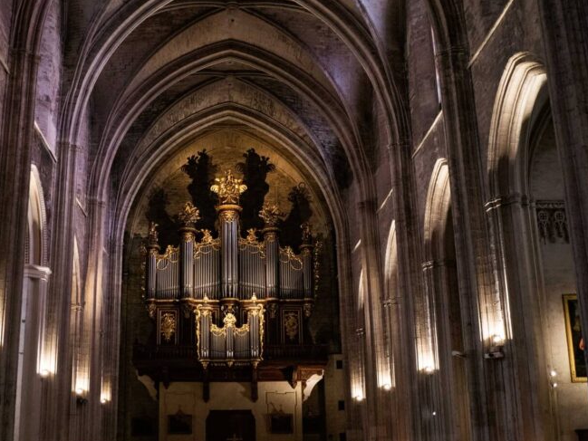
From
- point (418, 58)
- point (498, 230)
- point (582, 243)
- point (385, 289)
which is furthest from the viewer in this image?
point (385, 289)

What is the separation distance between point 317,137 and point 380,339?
11.2m

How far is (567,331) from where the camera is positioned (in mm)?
18799

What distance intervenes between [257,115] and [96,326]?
1294cm

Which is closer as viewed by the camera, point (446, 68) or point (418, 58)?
point (446, 68)

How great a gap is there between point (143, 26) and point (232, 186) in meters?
9.86

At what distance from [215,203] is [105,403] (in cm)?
1197

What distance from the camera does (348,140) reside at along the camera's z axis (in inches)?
1197

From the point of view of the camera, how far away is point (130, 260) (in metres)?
37.0

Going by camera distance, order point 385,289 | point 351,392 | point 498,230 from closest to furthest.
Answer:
point 498,230, point 385,289, point 351,392

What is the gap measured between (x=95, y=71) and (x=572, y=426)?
59.1 ft

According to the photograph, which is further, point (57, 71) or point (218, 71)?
point (218, 71)

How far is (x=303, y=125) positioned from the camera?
3435cm

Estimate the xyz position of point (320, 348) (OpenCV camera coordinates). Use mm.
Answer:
(1212, 5957, 33945)

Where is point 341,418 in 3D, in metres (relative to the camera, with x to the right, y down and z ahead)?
(2.27, 9.62, 35.24)

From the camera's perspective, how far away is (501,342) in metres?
16.0

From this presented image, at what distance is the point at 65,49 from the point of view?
2374cm

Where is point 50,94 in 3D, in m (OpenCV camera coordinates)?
(-7.56, -3.92, 22.19)

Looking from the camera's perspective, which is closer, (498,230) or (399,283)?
(498,230)

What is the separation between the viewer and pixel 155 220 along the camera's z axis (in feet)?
123

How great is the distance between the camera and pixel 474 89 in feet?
59.3

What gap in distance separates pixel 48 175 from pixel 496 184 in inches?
517

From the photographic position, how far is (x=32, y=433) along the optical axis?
20.1m
